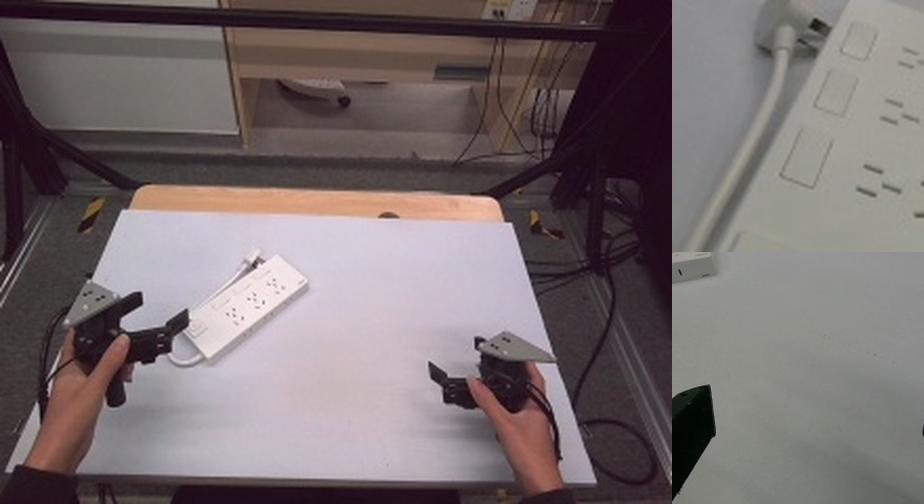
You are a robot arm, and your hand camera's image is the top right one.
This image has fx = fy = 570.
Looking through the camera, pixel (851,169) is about 232 mm away.
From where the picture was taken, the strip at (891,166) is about 237 mm away.
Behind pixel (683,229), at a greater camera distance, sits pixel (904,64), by 59 mm.
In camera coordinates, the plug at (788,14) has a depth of 295 mm.
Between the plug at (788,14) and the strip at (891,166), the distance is 104 mm.
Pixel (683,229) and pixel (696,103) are 72 mm apart.
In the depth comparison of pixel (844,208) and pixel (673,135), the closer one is pixel (844,208).
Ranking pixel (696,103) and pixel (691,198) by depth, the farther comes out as pixel (696,103).
